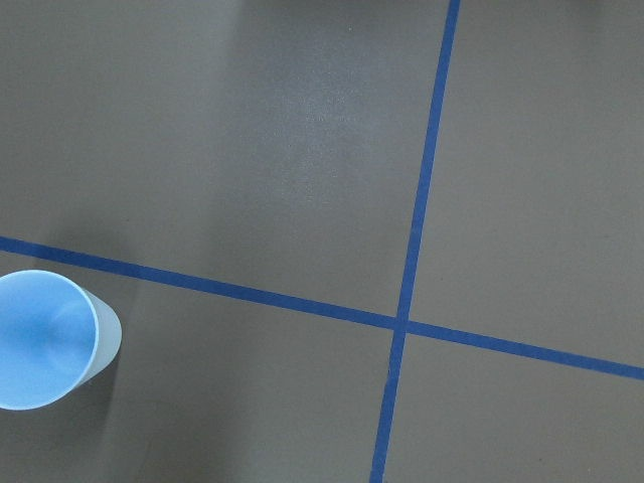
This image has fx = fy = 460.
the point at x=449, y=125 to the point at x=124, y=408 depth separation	7 cm
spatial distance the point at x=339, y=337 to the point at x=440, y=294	9 cm
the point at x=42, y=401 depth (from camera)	26 cm
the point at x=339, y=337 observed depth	36 cm
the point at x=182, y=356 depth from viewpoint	35 cm
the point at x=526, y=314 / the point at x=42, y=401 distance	35 cm
